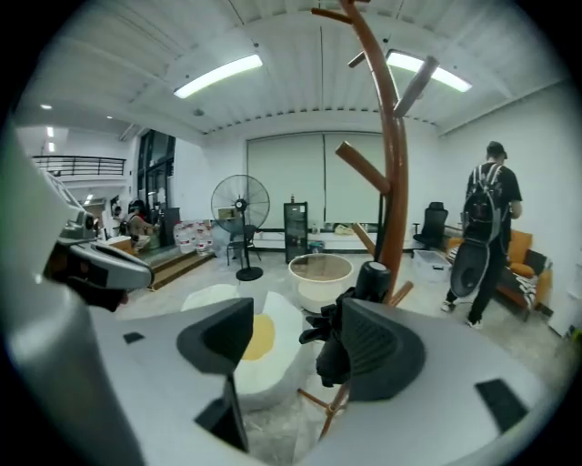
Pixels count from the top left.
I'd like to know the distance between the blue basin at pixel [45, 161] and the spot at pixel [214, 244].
I'd need a view that shows the blue basin, and this one doesn't.
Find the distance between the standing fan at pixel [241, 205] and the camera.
about 1.72 metres
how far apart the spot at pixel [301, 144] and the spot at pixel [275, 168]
about 0.78 metres
